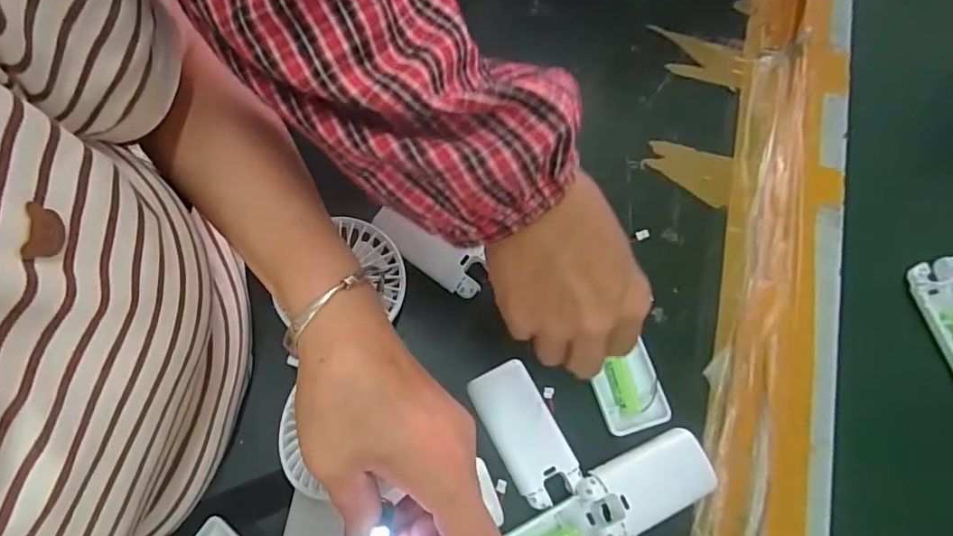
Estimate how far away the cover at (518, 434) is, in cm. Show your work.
Opposite edges: (480, 376), (552, 505)
Real size ≈ 10.0 cm
Size in the image = √((552 − 480)² + (505 − 376)²) = 148 px
Focal length ≈ 530 px
Depth = focal length × real size / size in the image = 530 × 10.0 / 148 = 35.8 cm
